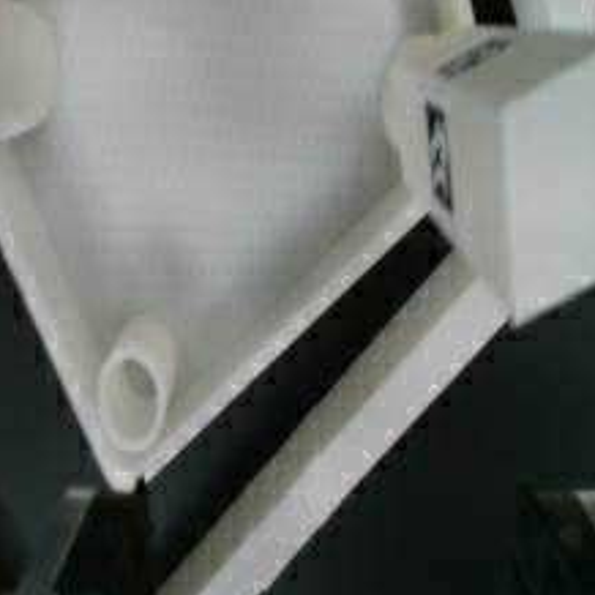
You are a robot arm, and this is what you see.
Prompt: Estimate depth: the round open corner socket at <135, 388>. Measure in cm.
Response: 23.9 cm.

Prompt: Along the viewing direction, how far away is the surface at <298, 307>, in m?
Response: 0.221 m.

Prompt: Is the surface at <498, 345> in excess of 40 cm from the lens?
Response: No.

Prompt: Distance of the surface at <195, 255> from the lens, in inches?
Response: 9.2 in.

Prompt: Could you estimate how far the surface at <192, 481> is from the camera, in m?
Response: 0.261 m.

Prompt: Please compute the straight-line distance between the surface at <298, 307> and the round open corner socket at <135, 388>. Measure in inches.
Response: 3.8 in.

